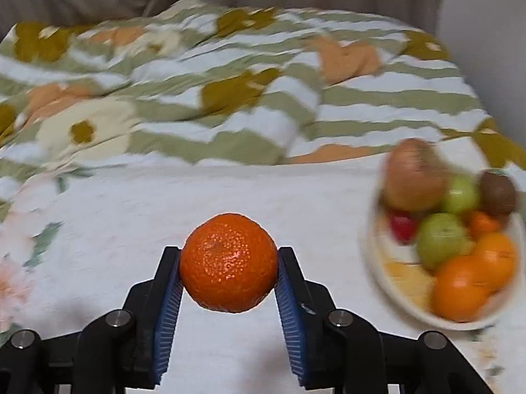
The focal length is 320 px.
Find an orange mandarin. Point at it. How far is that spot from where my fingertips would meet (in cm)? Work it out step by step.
Where the fingertips would meet: at (228, 265), depth ≈ 12.9 cm
Orange mandarin: at (228, 263), depth ≈ 10.2 cm
Ahead = object depth - fingertip depth = 10.2 - 12.9 = -2.7 cm
Right of the fingertips ≈ 0.0 cm
Down from the fingertips ≈ -0.8 cm
Total distance = √(ahead² + right² + down²) = √((-2.7)² + 0.0² + (-0.8)²) = 2.8 cm
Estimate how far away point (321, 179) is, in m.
0.360
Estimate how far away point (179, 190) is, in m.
0.371
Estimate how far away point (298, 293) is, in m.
0.087
